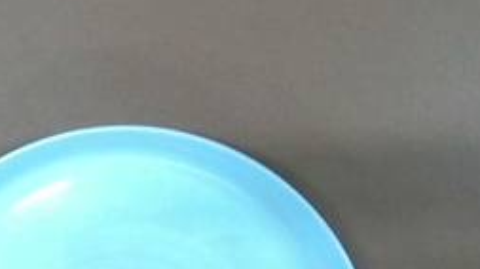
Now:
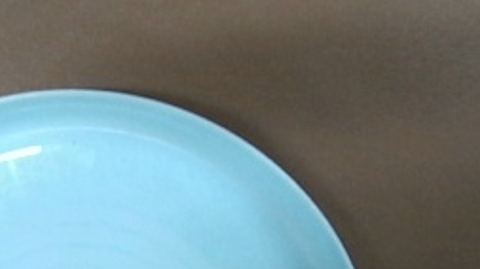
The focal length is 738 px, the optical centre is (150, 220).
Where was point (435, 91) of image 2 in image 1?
[445, 160]
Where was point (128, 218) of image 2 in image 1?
[182, 238]
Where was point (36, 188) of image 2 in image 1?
[111, 206]
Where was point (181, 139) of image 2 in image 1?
[234, 177]
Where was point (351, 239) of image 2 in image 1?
out of view
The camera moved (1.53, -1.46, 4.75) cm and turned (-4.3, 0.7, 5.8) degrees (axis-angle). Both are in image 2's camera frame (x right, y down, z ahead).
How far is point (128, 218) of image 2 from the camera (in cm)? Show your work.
Match in image 1: (182, 238)
Lens distortion: small
Without the rotation = (182, 238) rotated by (4.3, -0.7, -5.8) degrees = (172, 180)
Disparity in x = 172 - 128 = 44 px
Pixels from centre = 172 - 150 = 22 px
Depth = (focal length × move right - pixels from centre × move ahead) / disparity = (738 × 1.53 - 22 × 4.75) / 44 = (1129.14 - 104.5) / 44 = 1024.64 / 44 = 23.3 cm
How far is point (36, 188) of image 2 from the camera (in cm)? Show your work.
Match in image 1: (111, 206)
Lens distortion: small
Without the rotation = (111, 206) rotated by (4.3, -0.7, -5.8) degrees = (98, 155)
Disparity in x = 98 - 36 = 62 px
Pixels from centre = 98 - 150 = -52 px
Depth = (focal length × move right - pixels from centre × move ahead) / disparity = (738 × 1.53 - (-52) × 4.75) / 62 = (1129.14 - (-247)) / 62 = 1376.14 / 62 = 22.2 cm
